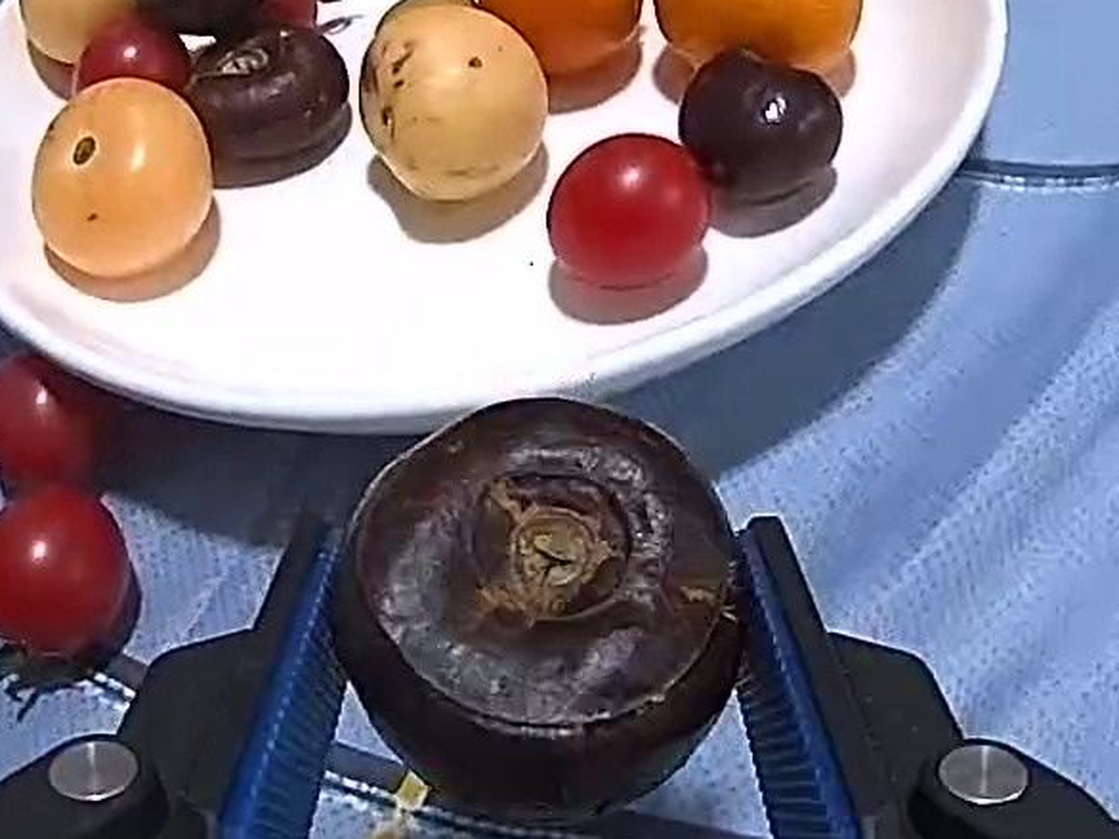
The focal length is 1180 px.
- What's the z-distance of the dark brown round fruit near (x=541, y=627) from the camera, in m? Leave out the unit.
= 0.104
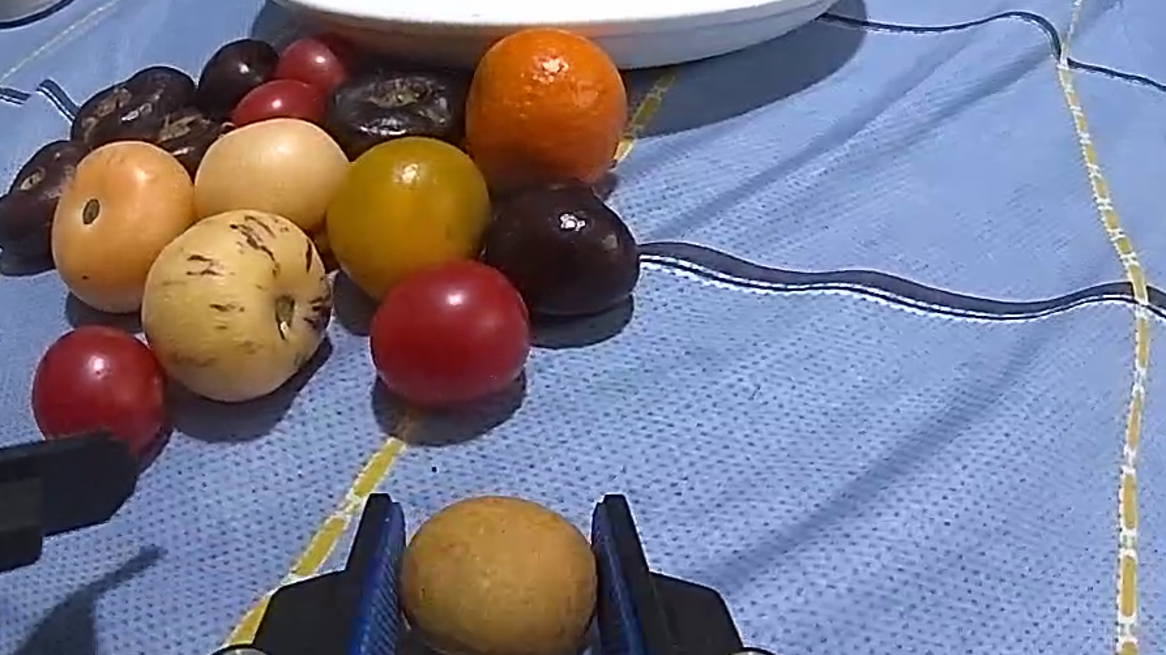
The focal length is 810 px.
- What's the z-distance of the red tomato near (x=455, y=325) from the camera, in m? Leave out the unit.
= 0.151
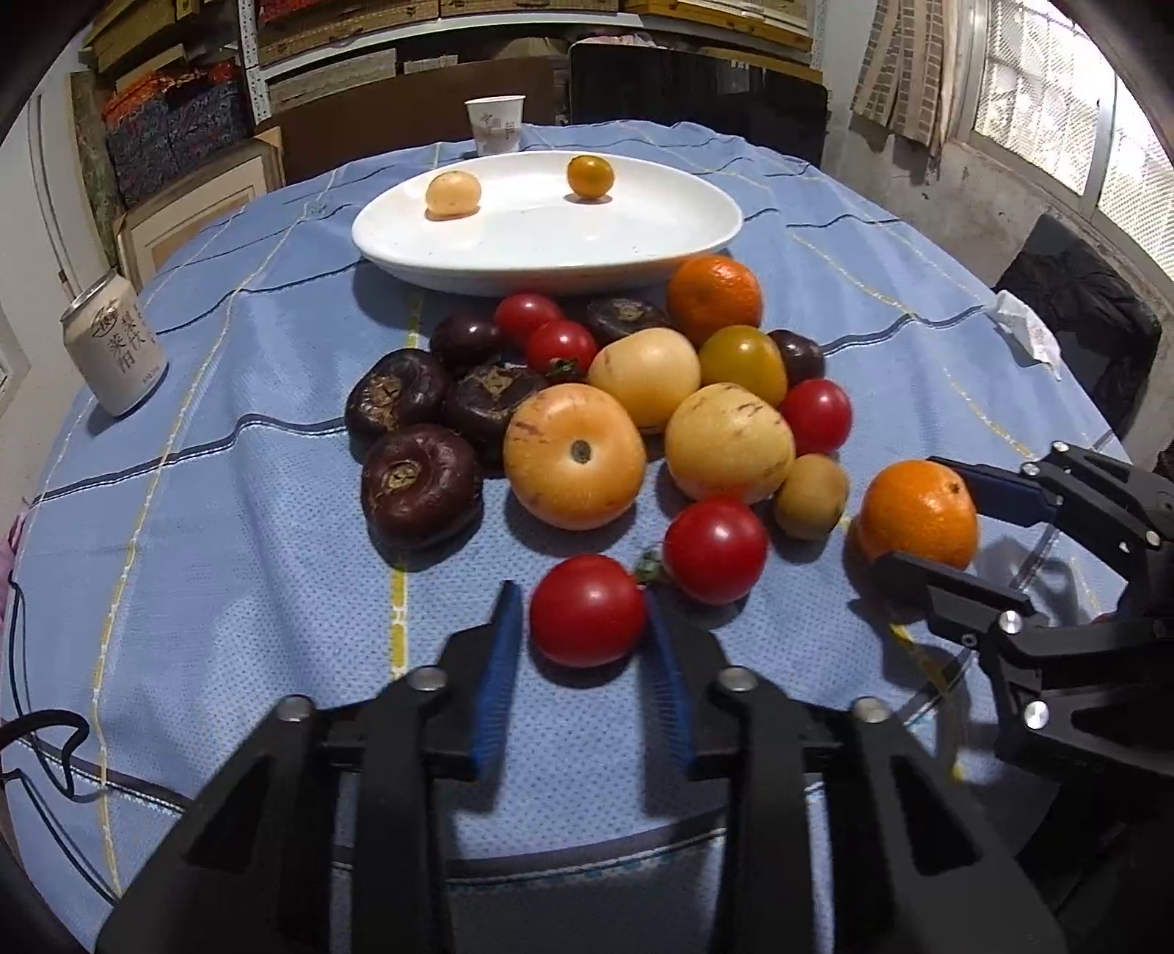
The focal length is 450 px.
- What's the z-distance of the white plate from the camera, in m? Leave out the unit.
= 0.260
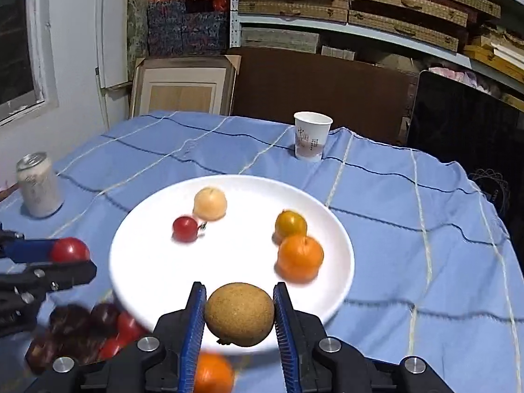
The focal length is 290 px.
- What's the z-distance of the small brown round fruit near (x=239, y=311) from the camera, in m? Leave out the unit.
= 0.107
